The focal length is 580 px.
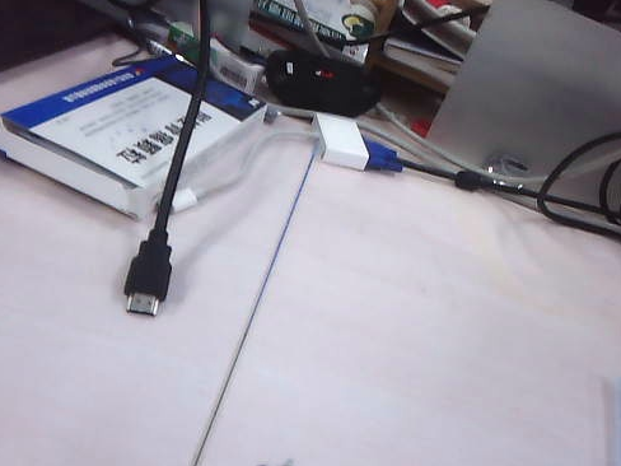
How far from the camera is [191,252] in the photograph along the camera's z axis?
326 millimetres

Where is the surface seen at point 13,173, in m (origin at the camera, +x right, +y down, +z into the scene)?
(-0.164, -0.033, 0.329)

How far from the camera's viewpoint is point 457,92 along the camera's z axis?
53.2 centimetres

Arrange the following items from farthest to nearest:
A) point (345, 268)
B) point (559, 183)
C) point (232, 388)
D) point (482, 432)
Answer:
point (559, 183), point (345, 268), point (482, 432), point (232, 388)

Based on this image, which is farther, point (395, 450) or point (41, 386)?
point (395, 450)

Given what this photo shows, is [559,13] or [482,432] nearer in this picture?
[482,432]

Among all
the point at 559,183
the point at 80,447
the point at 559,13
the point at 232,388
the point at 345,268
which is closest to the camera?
the point at 80,447

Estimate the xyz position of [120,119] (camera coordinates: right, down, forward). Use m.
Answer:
(-0.119, -0.071, 0.370)

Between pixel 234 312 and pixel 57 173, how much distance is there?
0.122 meters

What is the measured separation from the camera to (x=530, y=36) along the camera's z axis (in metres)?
0.496

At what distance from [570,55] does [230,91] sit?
29.0cm

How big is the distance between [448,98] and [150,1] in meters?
0.269

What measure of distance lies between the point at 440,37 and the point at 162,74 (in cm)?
27.6

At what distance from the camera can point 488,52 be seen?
51.0cm

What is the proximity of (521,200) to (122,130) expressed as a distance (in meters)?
0.358

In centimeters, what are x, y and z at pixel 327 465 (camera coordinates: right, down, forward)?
(0.7, 10.0, 24.5)

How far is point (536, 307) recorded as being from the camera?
402mm

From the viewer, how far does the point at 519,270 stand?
437 mm

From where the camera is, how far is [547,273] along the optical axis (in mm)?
448

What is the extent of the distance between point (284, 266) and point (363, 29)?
323 millimetres

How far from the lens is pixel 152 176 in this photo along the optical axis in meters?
0.334

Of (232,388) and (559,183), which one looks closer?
(232,388)

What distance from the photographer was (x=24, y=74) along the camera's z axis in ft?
1.373
